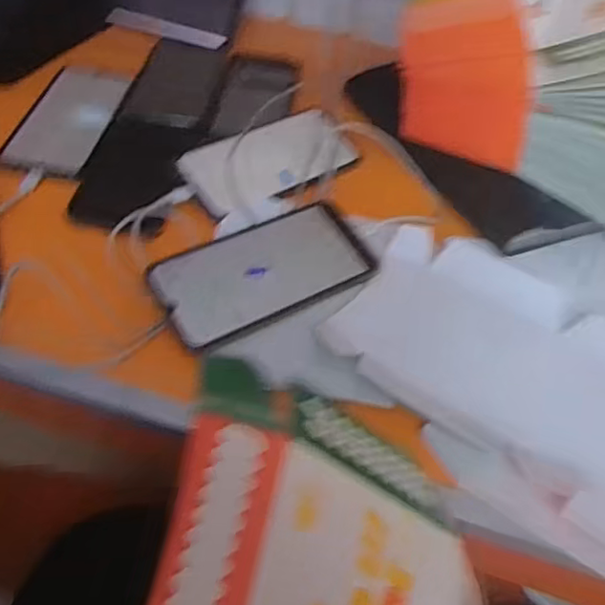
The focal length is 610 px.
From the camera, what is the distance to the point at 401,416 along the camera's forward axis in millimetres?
401

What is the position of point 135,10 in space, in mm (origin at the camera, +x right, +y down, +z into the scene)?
(-198, -346, 701)

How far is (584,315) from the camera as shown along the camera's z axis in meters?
0.476

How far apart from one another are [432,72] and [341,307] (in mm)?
215

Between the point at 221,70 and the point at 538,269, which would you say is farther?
the point at 221,70

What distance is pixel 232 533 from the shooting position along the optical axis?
0.186 m

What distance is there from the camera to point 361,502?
0.744 feet

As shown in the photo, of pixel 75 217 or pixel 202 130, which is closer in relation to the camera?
pixel 75 217

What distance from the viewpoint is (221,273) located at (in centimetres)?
43.5

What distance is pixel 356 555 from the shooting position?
0.219 metres

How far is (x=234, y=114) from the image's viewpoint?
58.6cm

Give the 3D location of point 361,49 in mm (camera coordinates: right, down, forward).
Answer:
(63, -269, 643)

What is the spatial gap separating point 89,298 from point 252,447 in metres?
0.335

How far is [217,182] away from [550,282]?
281 millimetres

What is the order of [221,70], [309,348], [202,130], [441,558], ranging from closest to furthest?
1. [441,558]
2. [309,348]
3. [202,130]
4. [221,70]

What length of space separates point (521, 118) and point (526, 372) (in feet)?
0.683

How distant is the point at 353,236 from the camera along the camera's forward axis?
0.488 m

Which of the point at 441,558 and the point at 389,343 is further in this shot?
the point at 389,343

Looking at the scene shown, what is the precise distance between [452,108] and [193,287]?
10.63 inches

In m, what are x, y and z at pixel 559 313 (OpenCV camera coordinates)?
(0.192, 0.008, 0.474)

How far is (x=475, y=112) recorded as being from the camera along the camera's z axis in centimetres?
51.2

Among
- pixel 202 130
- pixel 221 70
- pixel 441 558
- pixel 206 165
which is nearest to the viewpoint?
pixel 441 558

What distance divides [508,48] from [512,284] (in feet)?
0.591
